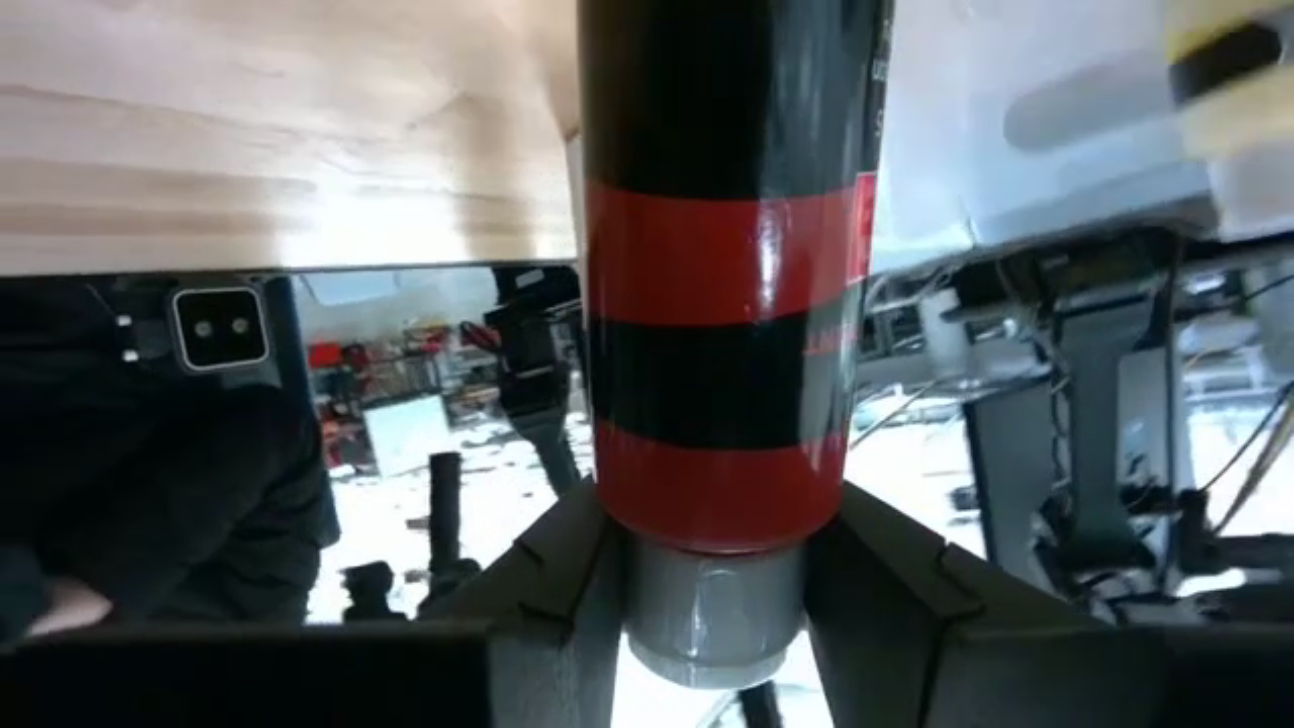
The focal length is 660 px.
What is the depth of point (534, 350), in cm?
85.1
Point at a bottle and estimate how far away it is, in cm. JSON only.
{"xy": [722, 304], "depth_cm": 6.8}
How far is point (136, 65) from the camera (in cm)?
16.2
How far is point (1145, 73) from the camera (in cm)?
16.8
